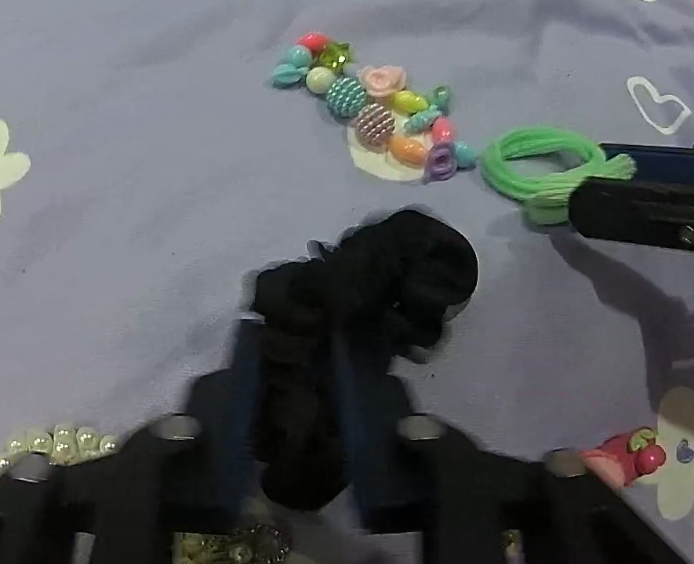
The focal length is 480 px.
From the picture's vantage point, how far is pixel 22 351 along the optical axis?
0.380 ft

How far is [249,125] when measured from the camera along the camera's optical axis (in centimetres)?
15.1

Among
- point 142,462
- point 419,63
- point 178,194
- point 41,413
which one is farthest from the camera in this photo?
point 419,63

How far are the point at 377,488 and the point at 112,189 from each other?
11.7cm

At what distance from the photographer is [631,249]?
155 millimetres

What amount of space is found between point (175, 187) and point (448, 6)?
0.464 ft

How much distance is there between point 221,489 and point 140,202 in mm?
97

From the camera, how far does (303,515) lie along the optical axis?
115mm

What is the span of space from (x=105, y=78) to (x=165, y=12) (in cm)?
3.8

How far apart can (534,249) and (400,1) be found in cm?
11.8

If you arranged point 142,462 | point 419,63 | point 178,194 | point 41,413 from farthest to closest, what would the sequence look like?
1. point 419,63
2. point 178,194
3. point 41,413
4. point 142,462

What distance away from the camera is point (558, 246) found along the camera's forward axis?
0.501 feet

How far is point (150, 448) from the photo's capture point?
2.89 inches

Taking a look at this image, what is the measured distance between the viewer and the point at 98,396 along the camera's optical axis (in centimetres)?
11.7

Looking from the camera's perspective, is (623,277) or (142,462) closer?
(142,462)

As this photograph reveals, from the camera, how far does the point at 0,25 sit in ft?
0.464

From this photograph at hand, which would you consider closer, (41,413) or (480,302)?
(41,413)

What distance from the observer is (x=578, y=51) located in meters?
0.196

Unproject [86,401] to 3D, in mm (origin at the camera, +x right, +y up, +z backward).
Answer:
(-69, -35, -116)

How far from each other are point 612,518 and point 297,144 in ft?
0.446

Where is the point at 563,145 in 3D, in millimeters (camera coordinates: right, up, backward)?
(81, 47, -161)

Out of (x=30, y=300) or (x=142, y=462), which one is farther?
(x=30, y=300)

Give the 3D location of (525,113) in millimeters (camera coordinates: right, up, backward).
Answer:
(72, 64, -175)
